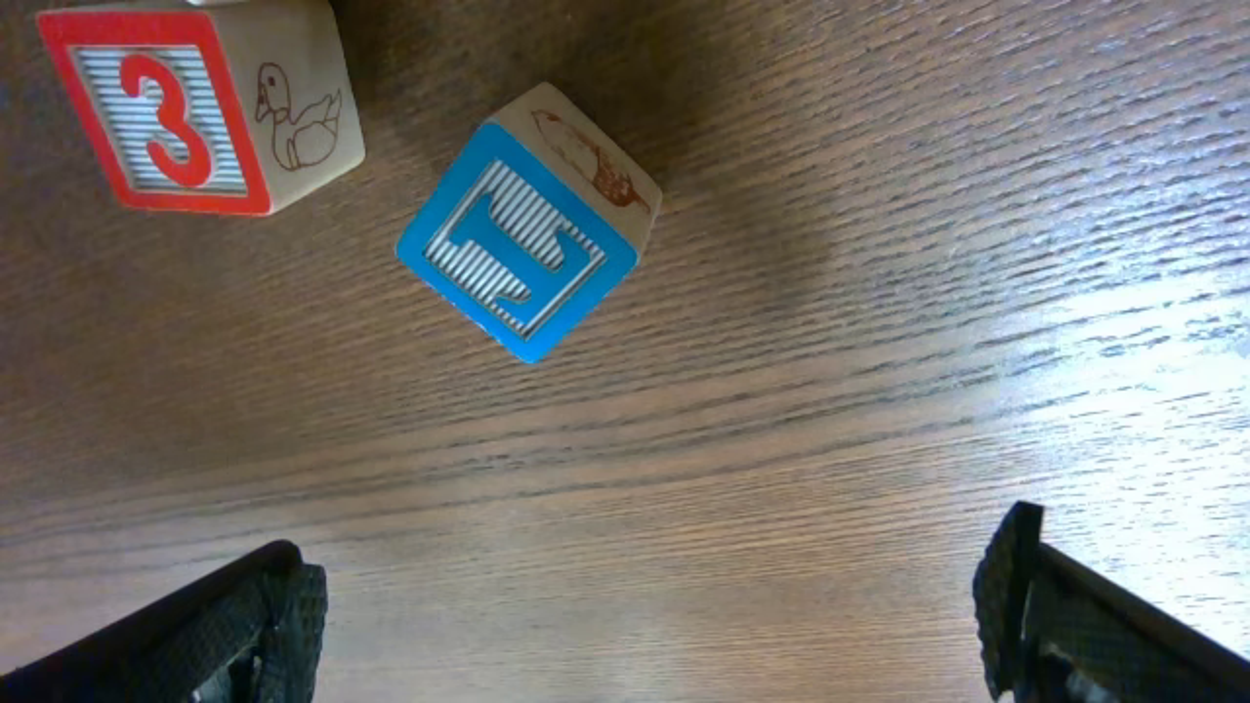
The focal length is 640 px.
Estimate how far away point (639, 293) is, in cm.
13.4
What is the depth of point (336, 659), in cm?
24.4
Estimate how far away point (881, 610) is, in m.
0.173
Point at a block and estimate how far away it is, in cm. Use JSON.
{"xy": [522, 241], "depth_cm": 9.7}
